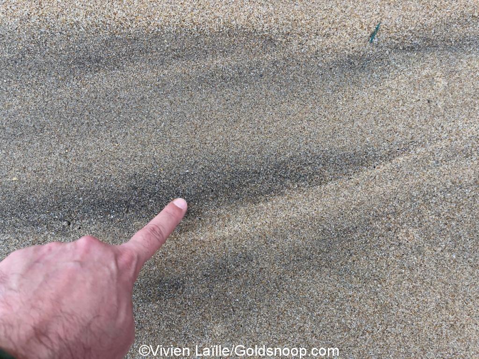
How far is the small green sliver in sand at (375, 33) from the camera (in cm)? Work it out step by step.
Endpoints: (379, 22), (369, 43)
True size ≈ 2.6 cm
Apparent size = √((379 - 369)² + (43 - 22)²) = 23 px
Focal length ≈ 410 px
Distance = focal length · true size / apparent size = 410 · 2.6 / 23 = 46.3 cm
